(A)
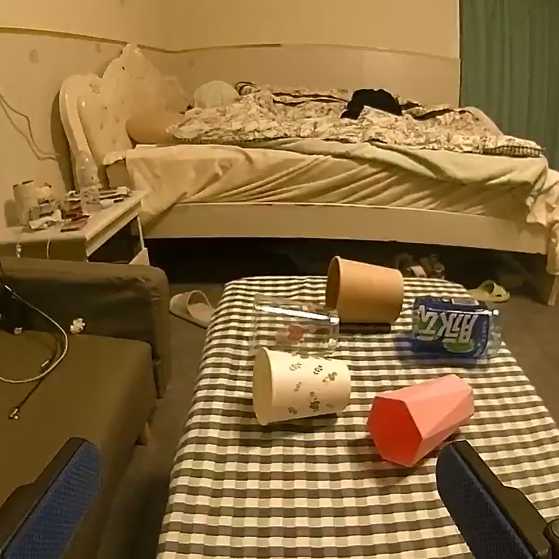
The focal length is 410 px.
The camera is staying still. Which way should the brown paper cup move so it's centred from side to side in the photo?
left
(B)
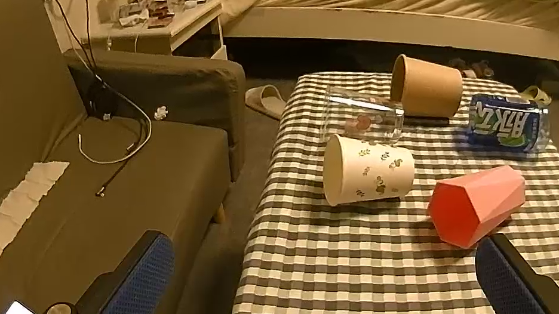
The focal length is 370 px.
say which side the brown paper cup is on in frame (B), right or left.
right
